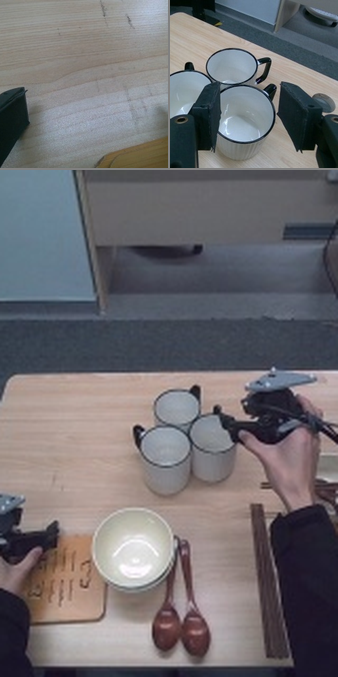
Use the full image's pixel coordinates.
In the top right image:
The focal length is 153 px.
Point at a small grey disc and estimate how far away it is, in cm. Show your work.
Position in the image: (323, 101)
Endpoints: (318, 93), (332, 111)
Size in pixels = √((332 − 318)² + (111 − 93)²) = 23 px
True size ≈ 4.8 cm
Distance = focal length × true size / size in pixels = 153 × 4.8 / 23 = 31.9 cm
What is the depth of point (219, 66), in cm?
28.8
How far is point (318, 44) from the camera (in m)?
1.418
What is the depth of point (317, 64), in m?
1.253
